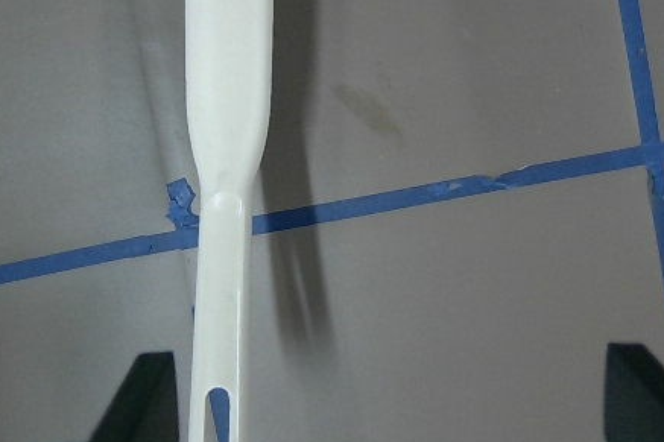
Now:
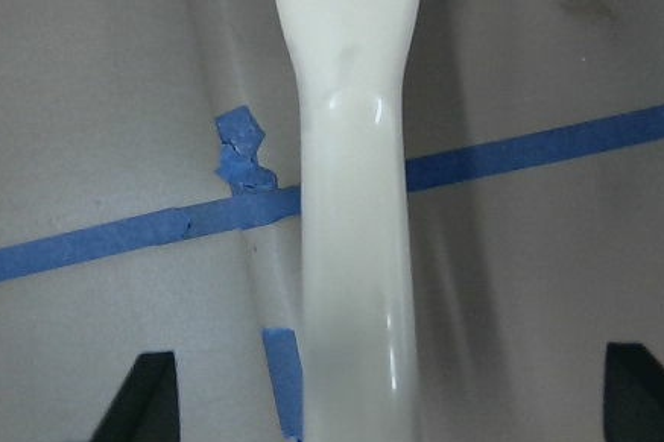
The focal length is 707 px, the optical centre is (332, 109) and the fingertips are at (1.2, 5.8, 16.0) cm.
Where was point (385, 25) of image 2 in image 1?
[243, 158]
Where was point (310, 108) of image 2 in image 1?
[203, 200]
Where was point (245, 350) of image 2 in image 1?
[182, 319]
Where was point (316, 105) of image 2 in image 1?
[206, 199]
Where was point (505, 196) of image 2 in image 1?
[335, 234]
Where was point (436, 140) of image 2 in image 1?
[295, 201]
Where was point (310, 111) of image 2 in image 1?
[203, 202]
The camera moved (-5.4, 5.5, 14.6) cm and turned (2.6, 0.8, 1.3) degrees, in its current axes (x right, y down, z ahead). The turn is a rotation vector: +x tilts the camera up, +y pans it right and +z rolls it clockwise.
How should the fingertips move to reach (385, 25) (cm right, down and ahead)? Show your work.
Match in image 1: (243, 158)
Lens distortion: small
Corrected for the turn = (243, 158) rotated by (-2.6, -0.8, -1.3) degrees = (234, 193)
Parallax in y = 193 - 25 = 168 px
Pixels from centre = 193 - 109 = 84 px
Depth = (focal length × move down - pixels from centre × move ahead) / parallax = (707 × 5.5 - 84 × 14.6) / 168 = (3888.5 - 1226.4) / 168 = 2662.1 / 168 = 15.8 cm
Right of the camera = (x - centre x) × depth / focal length = (385 - 332) × 15.8 / 707 = 1.2 cm
Down from the camera = (y - centre y) × depth / focal length = (25 - 109) × 15.8 / 707 = -1.9 cm
Offset = (right, down, depth) - fingertips = (1.2, -1.9, 15.8) - (1.2, 5.8, 16.0) = (0.0, -7.7, -0.2) cm
Would the fingertips close on that exact spot? no
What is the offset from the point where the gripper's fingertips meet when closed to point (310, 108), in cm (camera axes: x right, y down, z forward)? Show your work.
Match in image 1: (203, 200)
Lens distortion: small
Corrected for the turn = (203, 200) rotated by (-2.6, -0.8, -1.3) degrees = (194, 236)
Parallax in y = 236 - 108 = 128 px
Pixels from centre = 236 - 109 = 127 px
Depth = (focal length × move down - pixels from centre × move ahead) / parallax = (707 × 5.5 - 127 × 14.6) / 128 = (3888.5 - 1854.2) / 128 = 2034.3 / 128 = 15.9 cm
Right of the camera = (x - centre x) × depth / focal length = (310 - 332) × 15.9 / 707 = -0.5 cm
Down from the camera = (y - centre y) × depth / focal length = (108 - 109) × 15.9 / 707 = 0.0 cm
Offset = (right, down, depth) - fingertips = (-0.5, 0.0, 15.9) - (1.2, 5.8, 16.0) = (-1.7, -5.8, -0.1) cm
Would the fingertips close on that exact spot? no
